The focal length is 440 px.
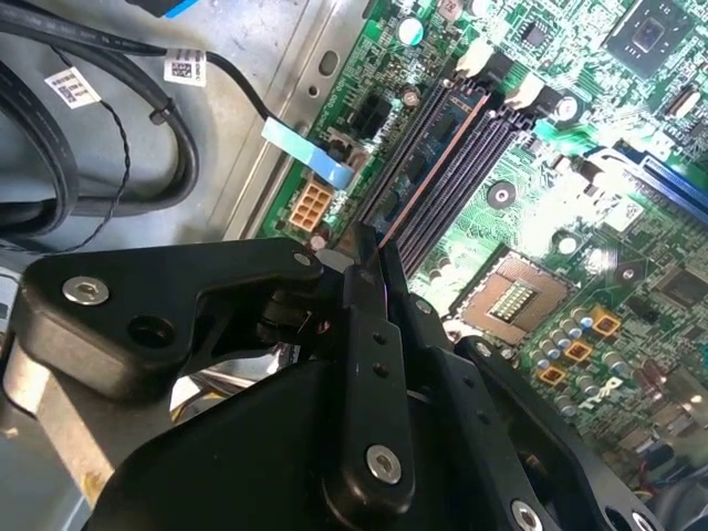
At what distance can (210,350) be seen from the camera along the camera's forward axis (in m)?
0.098

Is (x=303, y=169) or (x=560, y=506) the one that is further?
(x=303, y=169)

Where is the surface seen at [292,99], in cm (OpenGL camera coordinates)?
(-2.4, 6.5, -17.1)

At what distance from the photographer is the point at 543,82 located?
0.468 feet

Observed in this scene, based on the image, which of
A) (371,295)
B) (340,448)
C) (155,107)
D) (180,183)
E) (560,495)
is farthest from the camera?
(180,183)

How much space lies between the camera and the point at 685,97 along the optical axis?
161mm

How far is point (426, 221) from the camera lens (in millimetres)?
180

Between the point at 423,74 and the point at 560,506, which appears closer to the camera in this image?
the point at 560,506

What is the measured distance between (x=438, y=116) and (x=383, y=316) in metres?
0.086

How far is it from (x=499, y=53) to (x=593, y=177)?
65 mm

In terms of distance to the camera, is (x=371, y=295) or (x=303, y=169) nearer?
(x=371, y=295)

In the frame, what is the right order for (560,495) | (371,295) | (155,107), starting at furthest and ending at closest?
(155,107), (371,295), (560,495)

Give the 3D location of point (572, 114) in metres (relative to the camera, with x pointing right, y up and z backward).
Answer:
(0.083, 0.057, -0.164)

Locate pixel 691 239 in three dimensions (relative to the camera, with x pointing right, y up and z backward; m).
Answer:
(0.149, 0.011, -0.191)

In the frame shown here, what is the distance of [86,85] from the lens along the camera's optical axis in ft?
0.519

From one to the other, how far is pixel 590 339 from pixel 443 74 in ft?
0.485

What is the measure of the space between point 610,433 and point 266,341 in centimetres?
23.5

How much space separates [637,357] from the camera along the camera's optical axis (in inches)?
8.81

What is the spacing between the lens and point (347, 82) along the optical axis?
0.158 meters

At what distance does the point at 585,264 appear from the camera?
0.196 m

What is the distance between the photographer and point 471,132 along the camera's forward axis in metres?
0.162

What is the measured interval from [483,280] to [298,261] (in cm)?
11.5

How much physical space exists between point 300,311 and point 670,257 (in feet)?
0.585
